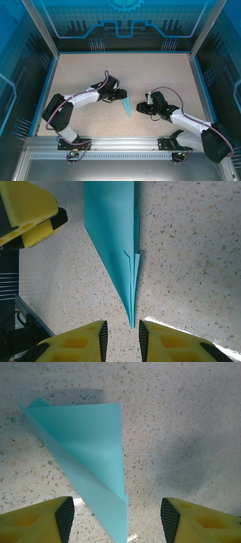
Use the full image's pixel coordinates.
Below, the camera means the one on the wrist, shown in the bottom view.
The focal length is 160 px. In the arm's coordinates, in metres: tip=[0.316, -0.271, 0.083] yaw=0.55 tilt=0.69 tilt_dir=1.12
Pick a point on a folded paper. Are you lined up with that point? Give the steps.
Folded paper: at (91, 451)
Spot straight below the gripper: (75, 474)
Gap right in the image ≈ 0.017 m
Gap up in the image ≈ 0.022 m
Image right, in the arm's axes = (cos(yaw), sin(yaw)) = (cos(0.55), sin(0.55)) = (0.853, 0.523)
Image up, in the arm's axes = (-sin(yaw), cos(yaw)) = (-0.523, 0.853)
Move = gap right * image right + gap up * image up = 0.017 * (0.853, 0.523) + 0.022 * (-0.523, 0.853) = (0.003, 0.028) m
New position = tip + move = (0.316, -0.271) + (0.003, 0.028) = (0.319, -0.243) m
Distance to move = sqrt(0.003^2 + 0.028^2) = 0.028 m
Lined up (within 0.02 m)? 0.028 >= 0.02, so no
